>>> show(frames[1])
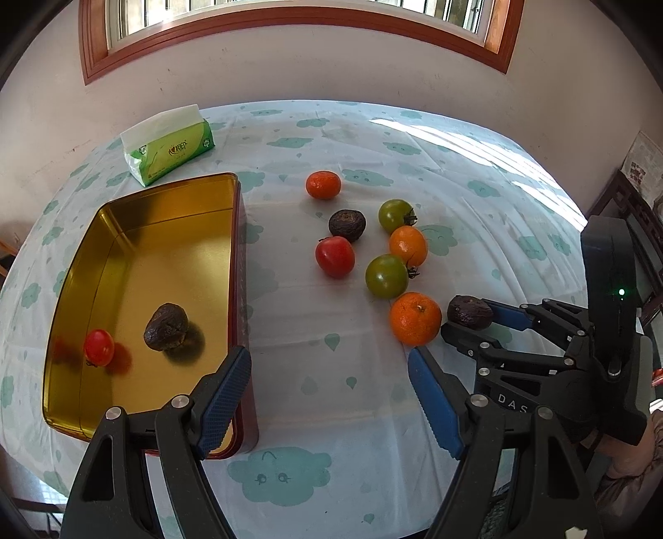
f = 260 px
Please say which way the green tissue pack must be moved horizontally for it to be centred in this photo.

right

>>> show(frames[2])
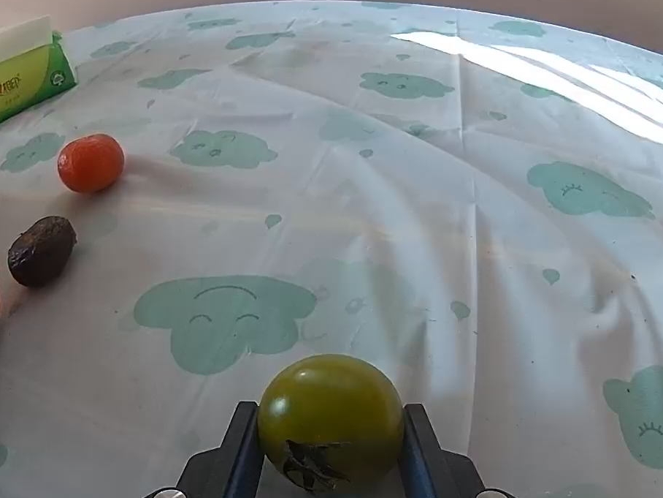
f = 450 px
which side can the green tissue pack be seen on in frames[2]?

left

